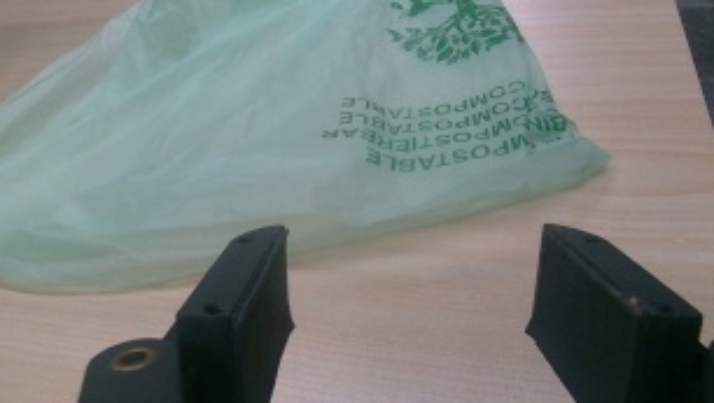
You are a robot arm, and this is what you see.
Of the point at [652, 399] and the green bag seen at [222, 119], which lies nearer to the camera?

It's the point at [652, 399].

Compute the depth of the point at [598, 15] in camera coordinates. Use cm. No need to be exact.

28 centimetres or so.

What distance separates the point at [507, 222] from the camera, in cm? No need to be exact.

Looks like 19 centimetres.

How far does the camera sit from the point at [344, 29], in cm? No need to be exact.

Roughly 29 centimetres from the viewpoint.

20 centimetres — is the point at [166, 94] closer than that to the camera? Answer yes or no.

no

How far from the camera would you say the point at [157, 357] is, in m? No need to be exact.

Depth: 0.07 metres.

